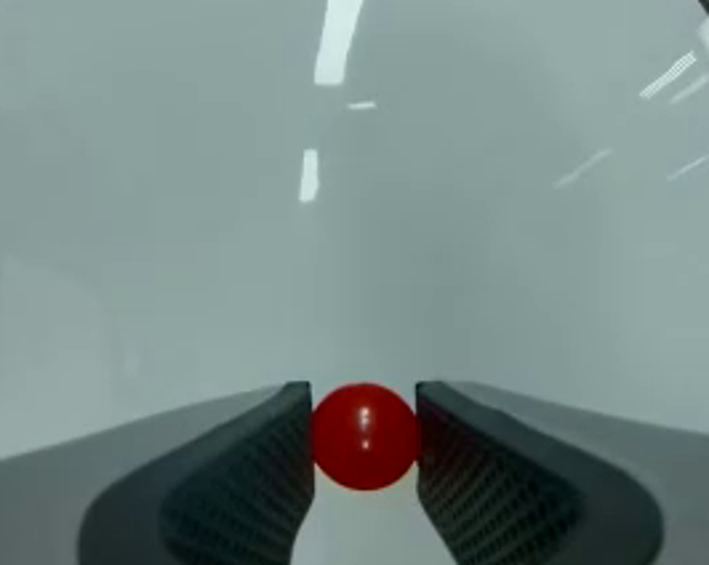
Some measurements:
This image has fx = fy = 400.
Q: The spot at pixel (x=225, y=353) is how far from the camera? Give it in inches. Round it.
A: That's 9 inches.
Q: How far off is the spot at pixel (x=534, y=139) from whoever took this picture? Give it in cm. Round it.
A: That's 28 centimetres.
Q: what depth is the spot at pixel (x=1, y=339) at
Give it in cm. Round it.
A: Close to 20 centimetres.
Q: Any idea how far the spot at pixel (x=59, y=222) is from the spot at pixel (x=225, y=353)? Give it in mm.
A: My estimate is 132 millimetres.
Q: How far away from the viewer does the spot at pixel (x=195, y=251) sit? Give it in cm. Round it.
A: Around 23 centimetres.
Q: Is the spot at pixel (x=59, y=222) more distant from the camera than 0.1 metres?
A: yes
